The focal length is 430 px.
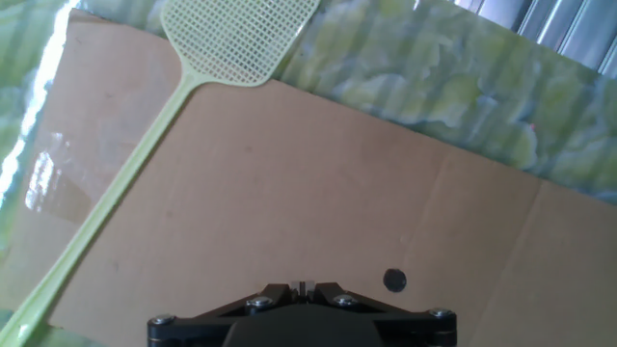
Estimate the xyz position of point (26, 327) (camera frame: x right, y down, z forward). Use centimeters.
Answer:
(-27.1, 15.0, 41.4)

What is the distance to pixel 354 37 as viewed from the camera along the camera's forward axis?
378 millimetres

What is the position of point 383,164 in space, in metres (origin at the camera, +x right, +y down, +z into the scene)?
(0.064, -0.005, 0.387)

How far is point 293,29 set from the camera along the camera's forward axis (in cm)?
37.6

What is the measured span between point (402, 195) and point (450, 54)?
0.13m

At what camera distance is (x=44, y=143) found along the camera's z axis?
39.2 cm

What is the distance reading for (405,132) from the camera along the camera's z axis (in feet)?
1.26

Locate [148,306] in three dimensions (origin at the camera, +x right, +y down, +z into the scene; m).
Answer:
(-0.151, 0.128, 0.407)

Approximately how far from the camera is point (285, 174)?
1.278ft

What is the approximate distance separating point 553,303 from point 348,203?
0.21 meters

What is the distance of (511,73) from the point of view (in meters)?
0.38

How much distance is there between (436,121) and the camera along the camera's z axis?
385mm

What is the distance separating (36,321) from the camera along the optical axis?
0.41 metres

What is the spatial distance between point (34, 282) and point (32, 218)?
62mm

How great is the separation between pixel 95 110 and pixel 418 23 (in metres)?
0.29

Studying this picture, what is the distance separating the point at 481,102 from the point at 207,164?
24.8 cm

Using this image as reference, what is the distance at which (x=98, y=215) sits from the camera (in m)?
0.40

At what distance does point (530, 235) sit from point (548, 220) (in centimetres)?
2.0
